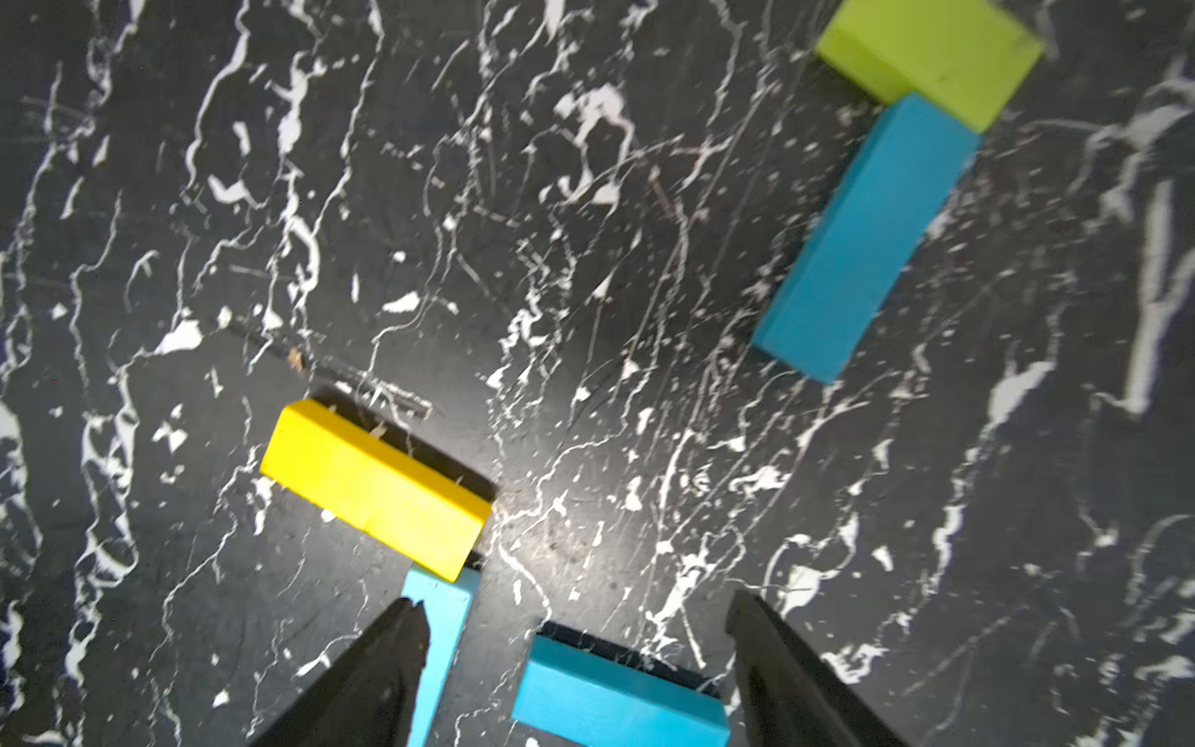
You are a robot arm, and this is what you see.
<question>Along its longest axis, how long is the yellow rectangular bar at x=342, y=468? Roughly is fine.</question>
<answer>Roughly 9 centimeters at its longest.</answer>
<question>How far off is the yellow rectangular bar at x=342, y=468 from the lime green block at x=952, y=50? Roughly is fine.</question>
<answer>My estimate is 25 centimeters.</answer>
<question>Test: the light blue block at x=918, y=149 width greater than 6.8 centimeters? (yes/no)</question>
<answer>no</answer>
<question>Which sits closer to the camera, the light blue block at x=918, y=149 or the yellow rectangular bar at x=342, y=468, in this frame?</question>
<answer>The nearer one is the light blue block.</answer>
